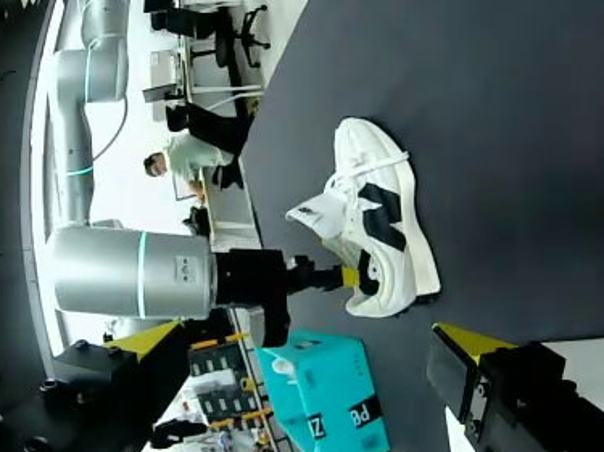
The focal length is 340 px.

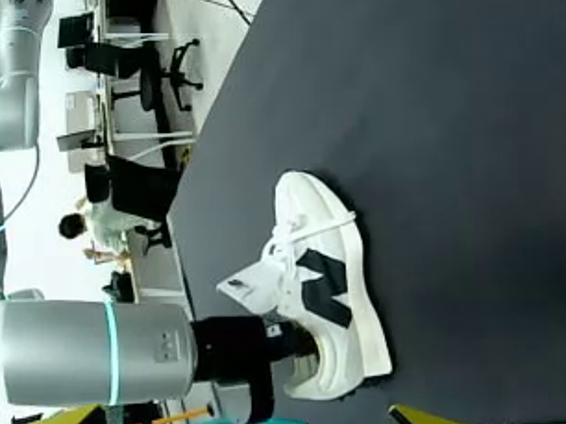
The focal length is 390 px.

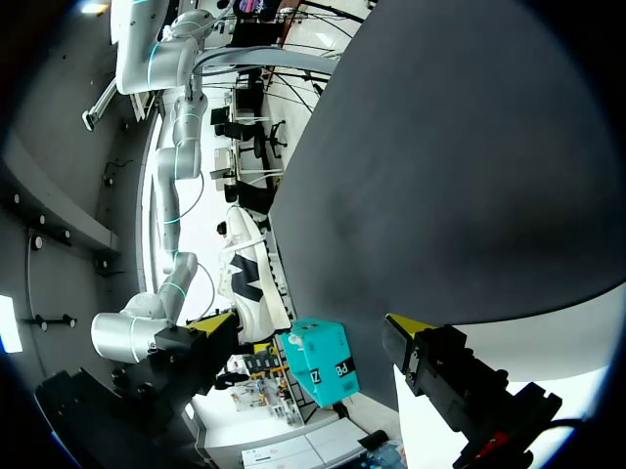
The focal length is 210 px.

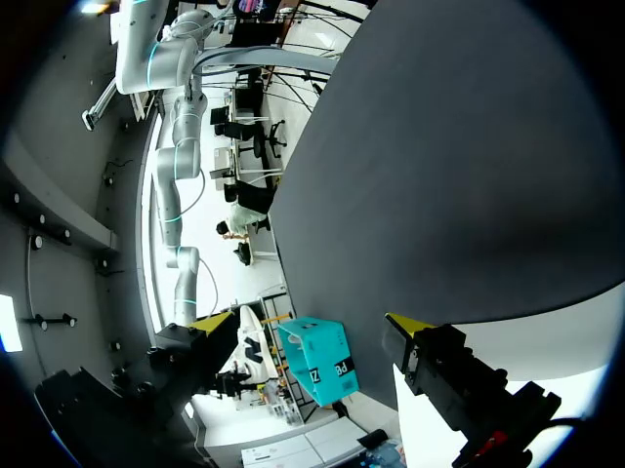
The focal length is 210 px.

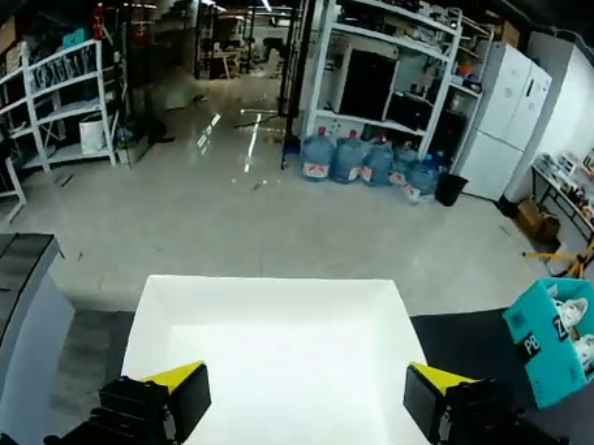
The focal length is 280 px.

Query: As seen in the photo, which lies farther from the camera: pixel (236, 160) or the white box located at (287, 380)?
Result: pixel (236, 160)
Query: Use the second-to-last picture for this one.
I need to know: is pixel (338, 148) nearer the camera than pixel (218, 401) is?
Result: yes
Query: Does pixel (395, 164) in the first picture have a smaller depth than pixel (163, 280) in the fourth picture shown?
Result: yes
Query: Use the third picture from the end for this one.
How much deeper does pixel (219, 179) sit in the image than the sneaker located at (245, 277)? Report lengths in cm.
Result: 322.3 centimeters
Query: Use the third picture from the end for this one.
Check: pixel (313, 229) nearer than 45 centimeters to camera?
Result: no
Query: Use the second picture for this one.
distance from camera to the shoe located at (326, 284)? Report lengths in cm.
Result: 43.9 centimeters
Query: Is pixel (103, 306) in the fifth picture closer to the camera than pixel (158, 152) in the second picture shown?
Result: yes
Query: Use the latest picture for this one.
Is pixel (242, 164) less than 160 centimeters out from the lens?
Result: no
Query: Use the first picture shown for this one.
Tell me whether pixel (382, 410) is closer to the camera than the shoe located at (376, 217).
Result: no
